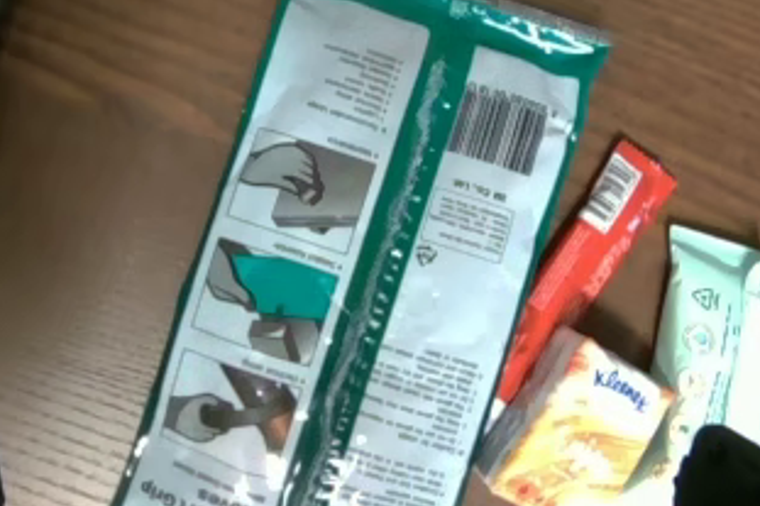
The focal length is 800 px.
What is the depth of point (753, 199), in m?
0.36
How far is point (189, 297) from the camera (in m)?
0.32
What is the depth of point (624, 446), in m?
0.32
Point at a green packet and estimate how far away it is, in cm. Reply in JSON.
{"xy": [414, 113], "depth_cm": 32.6}
